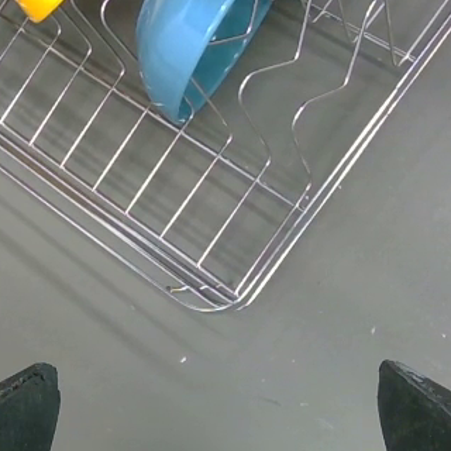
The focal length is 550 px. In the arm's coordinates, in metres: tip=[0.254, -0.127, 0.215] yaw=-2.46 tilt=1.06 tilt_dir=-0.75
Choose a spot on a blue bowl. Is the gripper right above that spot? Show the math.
Blue bowl: at (196, 4)
Spot straight below the gripper: (301, 389)
Offset right in the image: about -0.033 m
Offset up in the image: about 0.191 m
Image right, in the arm's axes = (cos(yaw), sin(yaw)) = (cos(-2.46), sin(-2.46)) = (-0.777, -0.630)
Image up, in the arm's axes = (-sin(yaw), cos(yaw)) = (0.630, -0.777)
Move = offset right * image right + offset up * image up = -0.033 * (-0.777, -0.630) + 0.191 * (0.630, -0.777) = (0.146, -0.128) m
Target = tip + move = (0.254, -0.127) + (0.146, -0.128) = (0.400, -0.255) m
Length of the move = sqrt(0.146^2 + (-0.128)^2) = 0.194 m
Lined up (within 0.02 m)? 0.194 >= 0.02, so no
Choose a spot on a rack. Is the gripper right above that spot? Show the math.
Rack: at (202, 205)
Spot straight below the gripper: (301, 389)
Offset right in the image: about -0.060 m
Offset up in the image: about 0.122 m
Image right, in the arm's axes = (cos(yaw), sin(yaw)) = (cos(-2.46), sin(-2.46)) = (-0.777, -0.630)
Image up, in the arm's axes = (-sin(yaw), cos(yaw)) = (0.630, -0.777)
Move = offset right * image right + offset up * image up = -0.060 * (-0.777, -0.630) + 0.122 * (0.630, -0.777) = (0.123, -0.057) m
Target = tip + move = (0.254, -0.127) + (0.123, -0.057) = (0.377, -0.184) m
Length of the move = sqrt(0.123^2 + (-0.057)^2) = 0.136 m
Lined up (within 0.02 m)? 0.136 >= 0.02, so no
